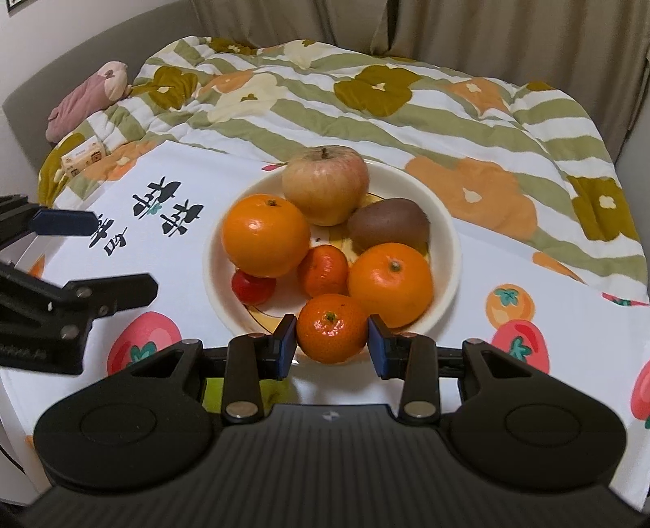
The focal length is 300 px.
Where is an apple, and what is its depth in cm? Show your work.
Position in the image: (325, 185)
Opposite edges: (301, 154), (355, 209)
Span in the image = sqrt((355 - 301)**2 + (209 - 154)**2) = 77 px
True span ~ 6.3 cm
Distance from the camera = focal length * true span / span in the image = 300 * 6.3 / 77 = 24.5 cm
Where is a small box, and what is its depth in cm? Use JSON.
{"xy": [83, 156], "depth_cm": 67.6}
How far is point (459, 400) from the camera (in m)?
0.16
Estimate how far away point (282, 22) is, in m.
1.11
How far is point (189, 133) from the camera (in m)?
0.79
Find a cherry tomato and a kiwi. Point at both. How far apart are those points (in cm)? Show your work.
Cherry tomato: pixel (252, 287), depth ~ 21.2 cm
Kiwi: pixel (389, 228), depth ~ 22.4 cm
Difference in the image plane ~ 10.9 cm
Depth difference = 22.4 - 21.2 = 1.2 cm
Total distance = sqrt(difference in the image plane**2 + depth difference**2) = sqrt(10.9**2 + 1.2**2) = 11.0 cm
